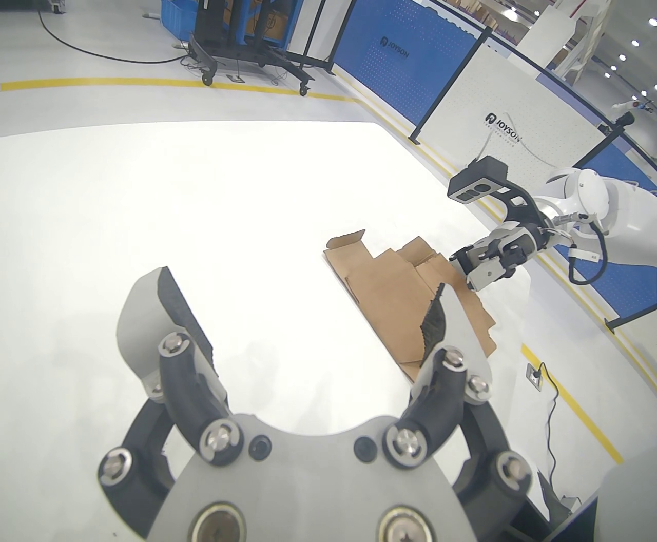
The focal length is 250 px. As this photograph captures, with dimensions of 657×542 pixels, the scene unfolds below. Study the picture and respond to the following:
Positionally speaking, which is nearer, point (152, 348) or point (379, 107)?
point (152, 348)

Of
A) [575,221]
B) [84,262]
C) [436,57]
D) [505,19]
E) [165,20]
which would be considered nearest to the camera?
[84,262]

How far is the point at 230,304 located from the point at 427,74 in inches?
134.45

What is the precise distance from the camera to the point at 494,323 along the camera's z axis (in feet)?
1.002

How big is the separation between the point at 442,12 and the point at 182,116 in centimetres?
281.5

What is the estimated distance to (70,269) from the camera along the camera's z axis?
0.181 metres

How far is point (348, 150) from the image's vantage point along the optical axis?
51.9 centimetres

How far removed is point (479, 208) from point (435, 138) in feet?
3.132

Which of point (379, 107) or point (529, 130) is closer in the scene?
point (529, 130)

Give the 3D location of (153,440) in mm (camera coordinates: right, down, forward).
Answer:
(-48, 50, 71)

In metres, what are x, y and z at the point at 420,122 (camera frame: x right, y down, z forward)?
(1.223, -1.756, 2.758)

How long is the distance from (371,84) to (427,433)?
12.627 feet

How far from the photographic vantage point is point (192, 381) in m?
0.067

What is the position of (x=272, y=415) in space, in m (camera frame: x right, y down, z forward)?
(-0.033, 0.111, 0.190)

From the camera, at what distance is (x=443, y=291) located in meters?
0.113

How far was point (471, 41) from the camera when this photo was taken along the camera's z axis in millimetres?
2144

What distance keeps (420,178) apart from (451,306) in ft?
1.982

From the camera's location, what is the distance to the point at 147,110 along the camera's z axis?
1.344 m

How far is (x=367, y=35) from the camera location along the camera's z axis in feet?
9.001

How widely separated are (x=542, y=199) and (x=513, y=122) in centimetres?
279.8

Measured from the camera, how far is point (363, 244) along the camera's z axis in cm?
36.0

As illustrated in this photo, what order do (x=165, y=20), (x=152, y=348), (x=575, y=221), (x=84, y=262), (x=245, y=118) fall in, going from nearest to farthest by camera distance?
(x=152, y=348) < (x=84, y=262) < (x=575, y=221) < (x=245, y=118) < (x=165, y=20)

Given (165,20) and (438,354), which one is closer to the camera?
(438,354)
